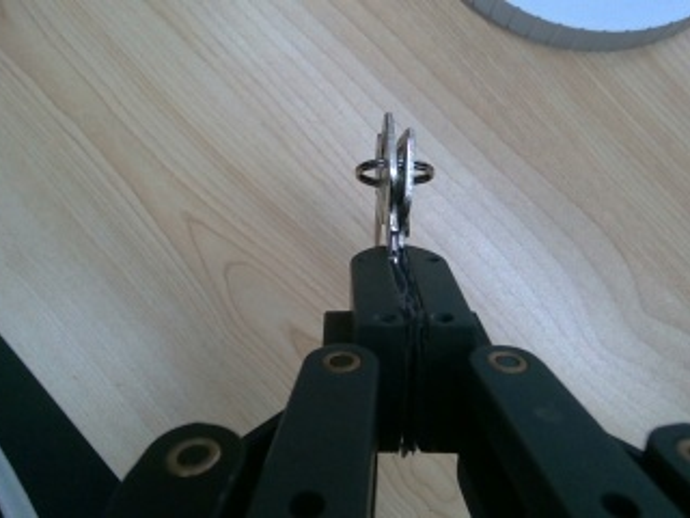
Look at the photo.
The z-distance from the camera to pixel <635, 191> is 21 cm.
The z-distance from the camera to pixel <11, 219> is 22 cm.
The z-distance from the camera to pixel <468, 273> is 21 cm.
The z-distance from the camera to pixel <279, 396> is 21 cm.
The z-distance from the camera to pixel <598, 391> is 20 cm.
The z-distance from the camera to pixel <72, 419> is 21 cm.
